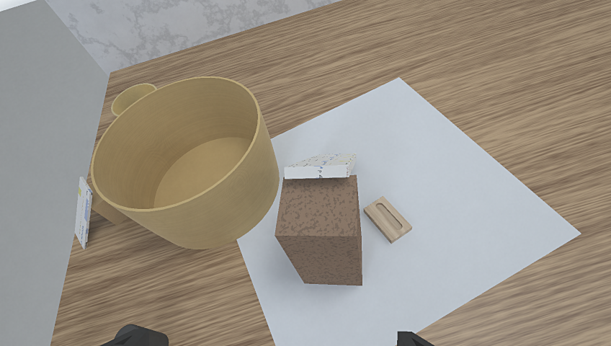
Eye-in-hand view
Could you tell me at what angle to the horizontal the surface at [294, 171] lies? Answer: ~41 deg
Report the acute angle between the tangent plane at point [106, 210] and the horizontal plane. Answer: ~90 deg
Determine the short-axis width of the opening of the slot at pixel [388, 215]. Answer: ~0.5 inches
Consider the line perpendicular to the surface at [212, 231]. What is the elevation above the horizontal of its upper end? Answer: ~4 deg
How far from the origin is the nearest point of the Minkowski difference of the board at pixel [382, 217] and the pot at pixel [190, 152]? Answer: ~5.6 inches
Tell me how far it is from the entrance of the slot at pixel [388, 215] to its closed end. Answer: ~0.2 inches
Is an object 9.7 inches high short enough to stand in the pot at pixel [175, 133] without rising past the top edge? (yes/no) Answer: No
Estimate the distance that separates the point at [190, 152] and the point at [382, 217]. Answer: ~15.0 inches
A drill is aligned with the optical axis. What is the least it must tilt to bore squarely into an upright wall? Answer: ~53 deg
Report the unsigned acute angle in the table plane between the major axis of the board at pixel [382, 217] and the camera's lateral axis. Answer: ~59 deg
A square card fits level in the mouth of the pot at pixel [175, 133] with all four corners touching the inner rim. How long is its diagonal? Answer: ~9.4 inches
